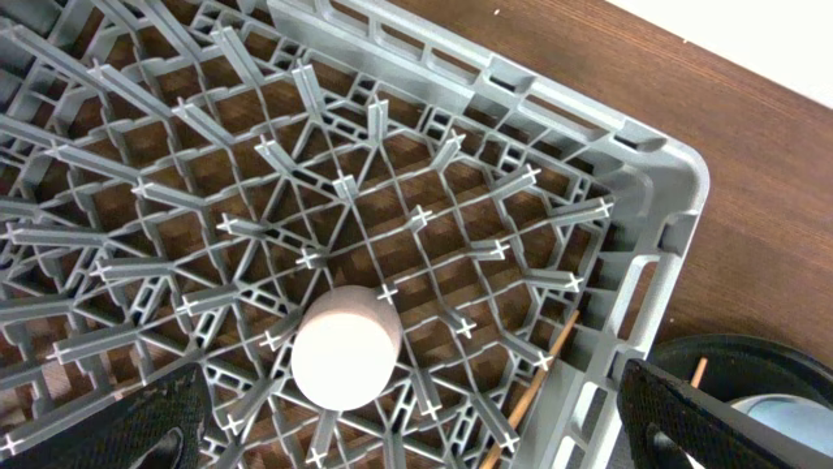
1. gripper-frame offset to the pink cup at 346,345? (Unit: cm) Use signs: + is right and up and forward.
-3.9, -8.9, 11.6
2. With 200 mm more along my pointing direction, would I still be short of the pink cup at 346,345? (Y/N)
N
